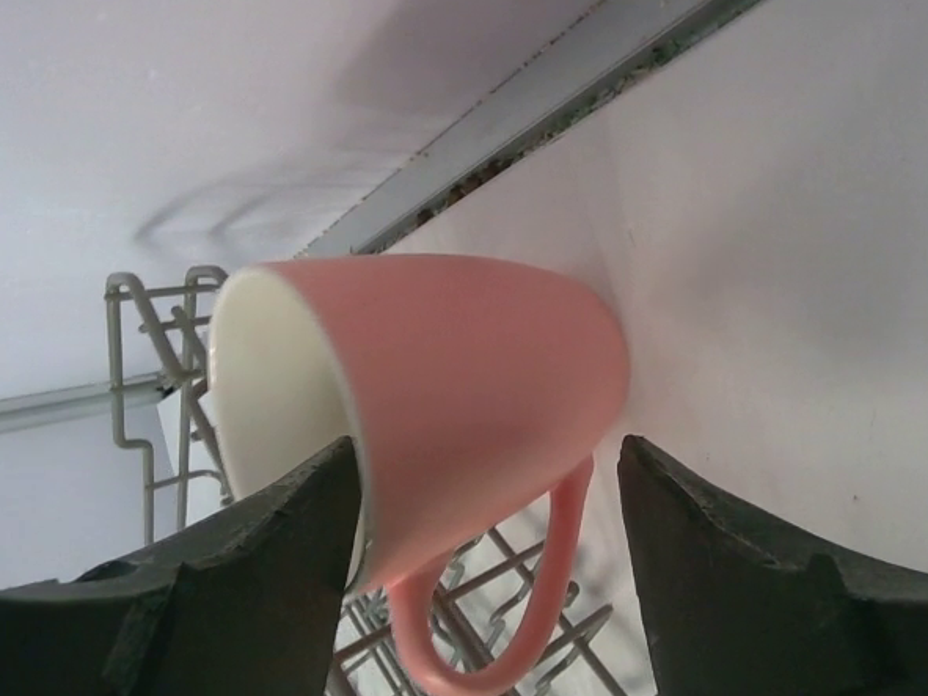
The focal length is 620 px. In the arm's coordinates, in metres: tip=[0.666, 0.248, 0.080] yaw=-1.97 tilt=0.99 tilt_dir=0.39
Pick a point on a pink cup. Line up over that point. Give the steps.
Pink cup: pixel (473, 373)
Where the gripper would land: (595, 403)
Error right in the image ≈ 0.005 m, ignoring height (the point only appears left of the landing spot because of the viewpoint)
Error up in the image ≈ 0.019 m
Image right, in the arm's axes = (cos(yaw), sin(yaw)) = (cos(-1.97), sin(-1.97)) = (-0.389, -0.921)
Image up, in the arm's axes = (-sin(yaw), cos(yaw)) = (0.921, -0.389)
Move = error right × image right + error up × image up = 0.005 × (-0.389, -0.921) + 0.019 × (0.921, -0.389) = (0.016, -0.012) m
Goal = tip + move = (0.666, 0.248) + (0.016, -0.012) = (0.682, 0.236) m
Length of the move = √(0.016² + (-0.012)²) = 0.02000 m
Lined up already (within 0.02 m)? 0.02000 ≥ 0.02, so no
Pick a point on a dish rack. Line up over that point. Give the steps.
Dish rack: pixel (484, 569)
Where the gripper would land: (595, 403)
Error right in the image ≈ -0.067 m
Error up in the image ≈ -0.093 m
Image right, in the arm's axes = (cos(yaw), sin(yaw)) = (cos(-1.97), sin(-1.97)) = (-0.389, -0.921)
Image up, in the arm's axes = (-sin(yaw), cos(yaw)) = (0.921, -0.389)
Move = error right × image right + error up × image up = -0.067 × (-0.389, -0.921) + (-0.093) × (0.921, -0.389) = (-0.060, 0.098) m
Goal = tip + move = (0.666, 0.248) + (-0.060, 0.098) = (0.606, 0.346) m
Length of the move = √((-0.060)² + 0.098²) = 0.115 m
Lined up already (within 0.02 m)? 0.115 ≥ 0.02, so no
